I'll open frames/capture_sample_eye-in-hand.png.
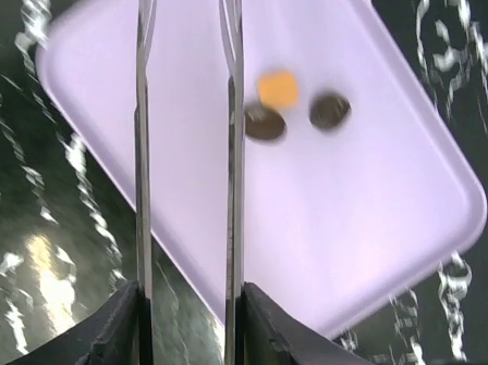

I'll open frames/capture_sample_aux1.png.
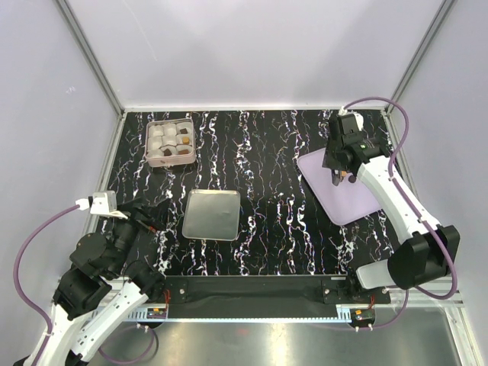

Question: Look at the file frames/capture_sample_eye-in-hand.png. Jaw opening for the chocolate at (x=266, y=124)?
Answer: roughly 0.03 m

